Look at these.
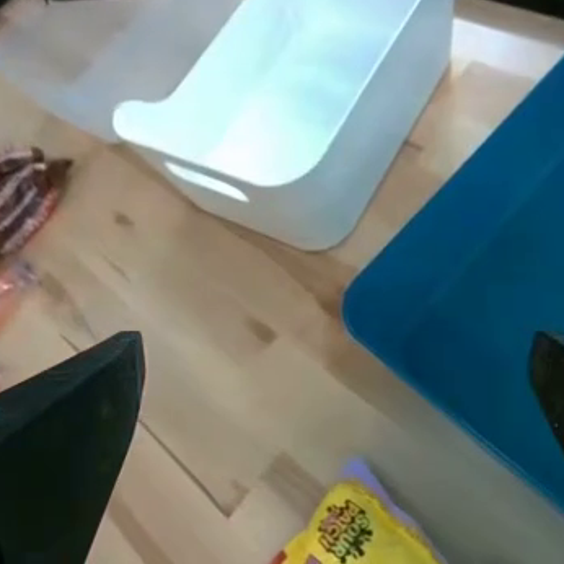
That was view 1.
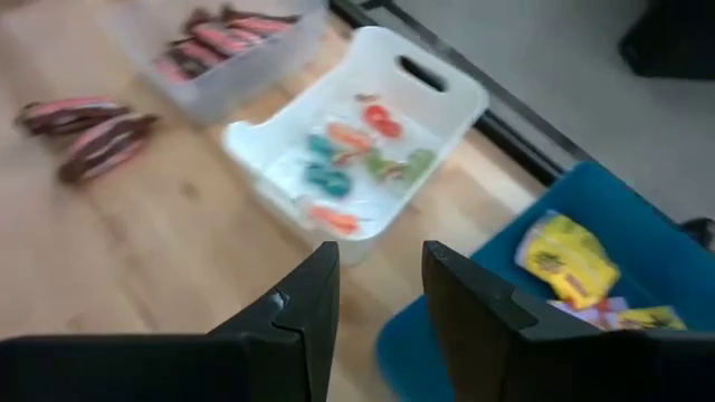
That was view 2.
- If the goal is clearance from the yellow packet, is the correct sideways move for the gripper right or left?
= left
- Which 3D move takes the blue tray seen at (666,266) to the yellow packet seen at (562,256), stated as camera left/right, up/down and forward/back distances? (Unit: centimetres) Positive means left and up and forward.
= 7.7, 0.6, 1.9
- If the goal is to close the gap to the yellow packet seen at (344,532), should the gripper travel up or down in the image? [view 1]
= down
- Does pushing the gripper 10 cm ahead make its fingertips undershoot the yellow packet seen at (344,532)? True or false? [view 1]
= False
